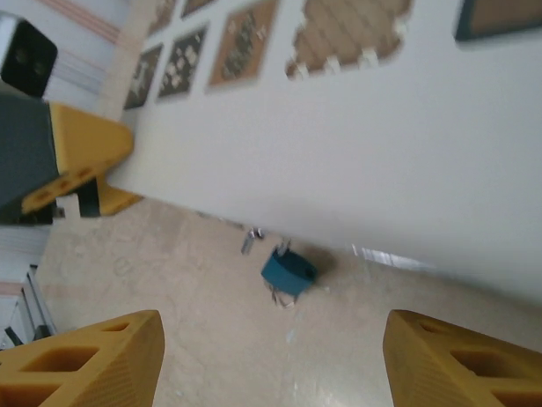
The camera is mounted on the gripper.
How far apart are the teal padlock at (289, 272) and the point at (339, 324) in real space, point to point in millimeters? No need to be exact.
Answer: 35
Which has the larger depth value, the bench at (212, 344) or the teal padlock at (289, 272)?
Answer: bench
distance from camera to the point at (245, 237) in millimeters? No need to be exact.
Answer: 234
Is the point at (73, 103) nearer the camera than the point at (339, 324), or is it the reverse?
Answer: point at (339, 324)
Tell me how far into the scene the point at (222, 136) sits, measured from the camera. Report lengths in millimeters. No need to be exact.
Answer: 127
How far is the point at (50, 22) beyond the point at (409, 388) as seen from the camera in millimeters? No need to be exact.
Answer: 528
